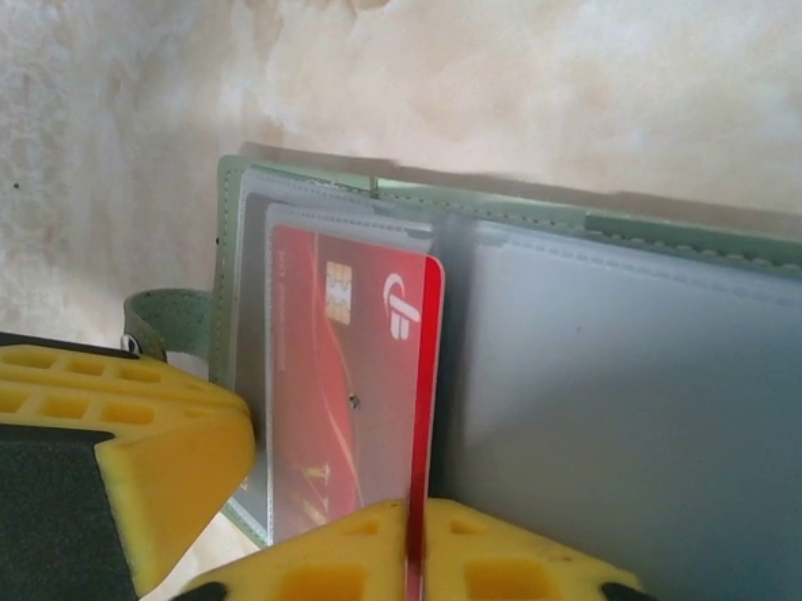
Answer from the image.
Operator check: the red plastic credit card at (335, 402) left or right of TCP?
left
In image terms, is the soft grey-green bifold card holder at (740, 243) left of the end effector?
no
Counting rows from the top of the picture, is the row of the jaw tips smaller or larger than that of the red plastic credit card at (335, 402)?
larger
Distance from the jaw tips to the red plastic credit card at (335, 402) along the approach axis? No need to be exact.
2 cm
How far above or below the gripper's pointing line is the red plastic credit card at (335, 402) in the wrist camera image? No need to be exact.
1 cm up
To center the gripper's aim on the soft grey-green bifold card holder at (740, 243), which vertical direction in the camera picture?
up
